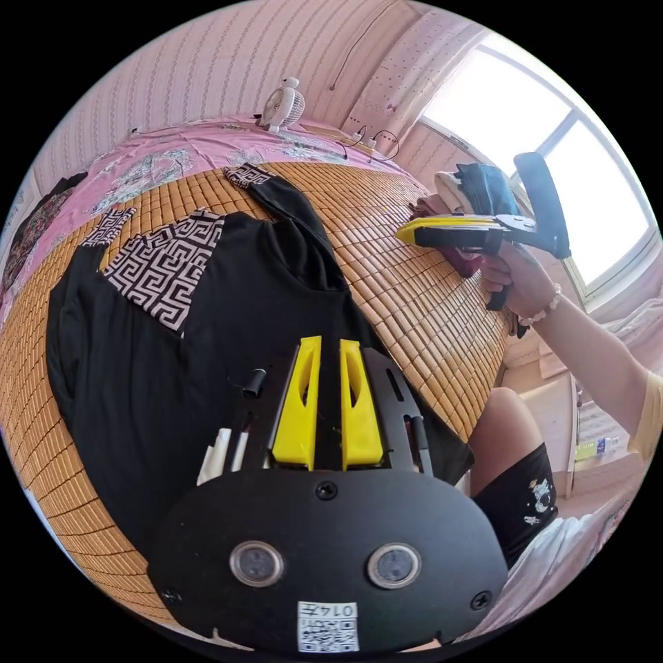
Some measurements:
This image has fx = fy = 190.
[request] Can you tell how far the spot at pixel (368, 242) is from the camera? Report lengths in inches.
[reply] approx. 18 in
[request] Measure the spot at pixel (237, 339) to the spot at pixel (454, 431), straight line. Report lengths in inches.
[reply] approx. 17 in
[request] Which would the camera see as farther away: the spot at pixel (204, 392) or the spot at pixel (454, 431)?
[reply] the spot at pixel (454, 431)
[request] Which sits further from the lens, the spot at pixel (237, 339) or the spot at pixel (345, 311)?
[reply] the spot at pixel (345, 311)
[request] Depth estimate for the spot at pixel (332, 271), please. Report lengths in inches.
[reply] approx. 14 in
[request] What distance separates the spot at pixel (452, 286) from the camera? Report lengths in inches.
[reply] approx. 21 in
